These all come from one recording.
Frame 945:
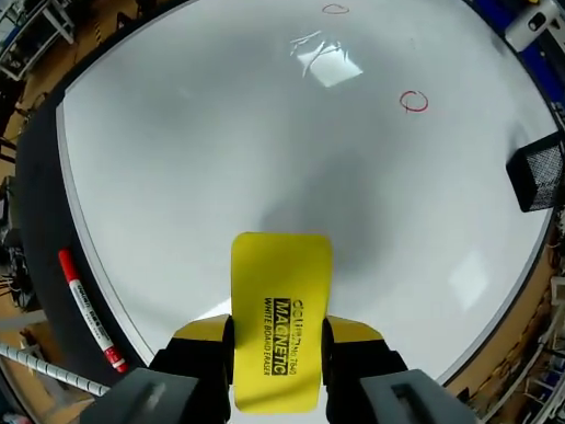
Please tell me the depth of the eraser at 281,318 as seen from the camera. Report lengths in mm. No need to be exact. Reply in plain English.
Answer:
The eraser at 281,318 sits about 96 mm away.
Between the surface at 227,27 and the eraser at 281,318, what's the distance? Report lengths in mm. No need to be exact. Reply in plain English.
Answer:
roughly 289 mm
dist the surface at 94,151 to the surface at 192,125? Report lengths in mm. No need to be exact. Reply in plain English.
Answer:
Roughly 120 mm in a straight line.
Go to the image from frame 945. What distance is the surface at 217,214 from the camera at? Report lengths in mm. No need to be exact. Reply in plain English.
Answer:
172 mm.
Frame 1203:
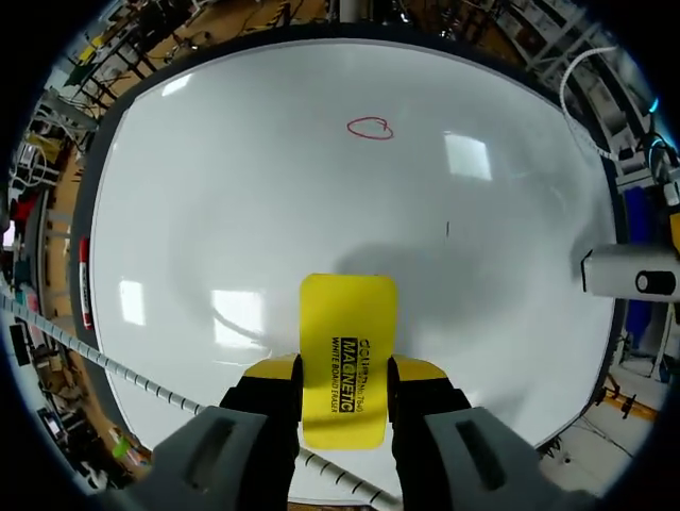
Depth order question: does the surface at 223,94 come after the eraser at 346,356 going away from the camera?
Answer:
Yes.
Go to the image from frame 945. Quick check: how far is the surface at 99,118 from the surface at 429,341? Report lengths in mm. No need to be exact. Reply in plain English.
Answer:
Looks like 417 mm.
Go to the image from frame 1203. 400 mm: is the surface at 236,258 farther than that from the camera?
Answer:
No.
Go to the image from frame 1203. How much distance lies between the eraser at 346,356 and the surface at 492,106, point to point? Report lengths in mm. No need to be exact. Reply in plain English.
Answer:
Around 292 mm, point to point.
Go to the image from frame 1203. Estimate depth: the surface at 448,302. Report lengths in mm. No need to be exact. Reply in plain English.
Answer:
Around 166 mm.
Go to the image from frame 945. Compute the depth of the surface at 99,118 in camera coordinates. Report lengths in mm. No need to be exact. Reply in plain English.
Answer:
The surface at 99,118 sits about 184 mm away.
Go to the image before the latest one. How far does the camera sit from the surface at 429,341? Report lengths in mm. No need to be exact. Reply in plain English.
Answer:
About 160 mm from the camera.
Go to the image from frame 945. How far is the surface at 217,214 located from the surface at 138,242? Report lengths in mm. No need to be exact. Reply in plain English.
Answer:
77 mm
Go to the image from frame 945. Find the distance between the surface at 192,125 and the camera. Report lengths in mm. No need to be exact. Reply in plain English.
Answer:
Close to 182 mm.
